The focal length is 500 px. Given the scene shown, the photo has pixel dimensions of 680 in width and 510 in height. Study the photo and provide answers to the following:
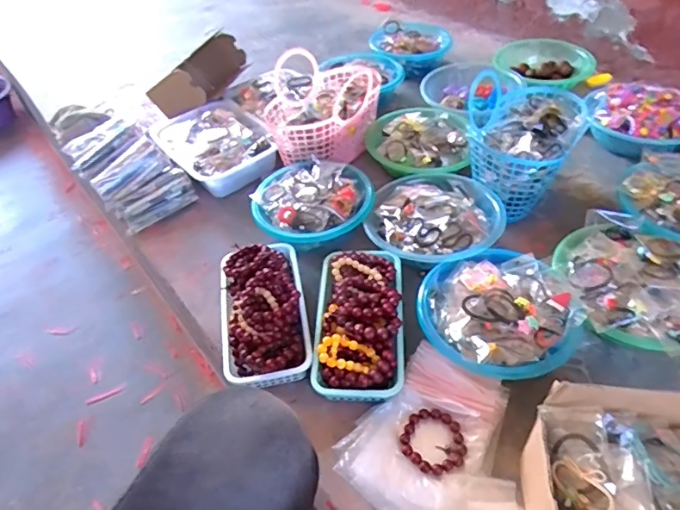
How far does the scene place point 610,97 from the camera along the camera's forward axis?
3.532 feet

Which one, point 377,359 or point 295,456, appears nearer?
point 295,456

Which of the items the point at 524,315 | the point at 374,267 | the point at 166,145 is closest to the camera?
the point at 524,315

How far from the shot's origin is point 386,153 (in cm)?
103.1

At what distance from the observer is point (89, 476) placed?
92.3 cm

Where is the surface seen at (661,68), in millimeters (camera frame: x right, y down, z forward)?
(756, -438, 1174)

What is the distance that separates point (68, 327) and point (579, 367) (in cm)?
102.8

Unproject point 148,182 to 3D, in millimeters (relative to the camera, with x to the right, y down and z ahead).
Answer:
(-402, -153, 1049)

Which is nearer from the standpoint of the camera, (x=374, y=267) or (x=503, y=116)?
(x=374, y=267)

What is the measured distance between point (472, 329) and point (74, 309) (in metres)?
0.920

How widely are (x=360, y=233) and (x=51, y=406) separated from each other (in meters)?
0.685

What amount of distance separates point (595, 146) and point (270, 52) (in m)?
0.970

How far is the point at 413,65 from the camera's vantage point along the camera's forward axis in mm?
1336

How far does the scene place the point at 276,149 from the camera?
1.049m

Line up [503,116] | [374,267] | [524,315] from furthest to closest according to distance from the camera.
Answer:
1. [503,116]
2. [374,267]
3. [524,315]

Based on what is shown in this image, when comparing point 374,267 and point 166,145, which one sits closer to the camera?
point 374,267

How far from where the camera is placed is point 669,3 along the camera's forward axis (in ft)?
3.650

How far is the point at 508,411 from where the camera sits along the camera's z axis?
2.284 feet

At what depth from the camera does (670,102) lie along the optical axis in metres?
1.024

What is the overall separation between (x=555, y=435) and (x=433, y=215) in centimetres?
42.3

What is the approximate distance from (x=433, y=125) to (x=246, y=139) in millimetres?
401

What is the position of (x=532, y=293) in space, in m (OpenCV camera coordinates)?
(0.285, 0.057, 0.741)

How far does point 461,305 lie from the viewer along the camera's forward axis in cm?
73.9
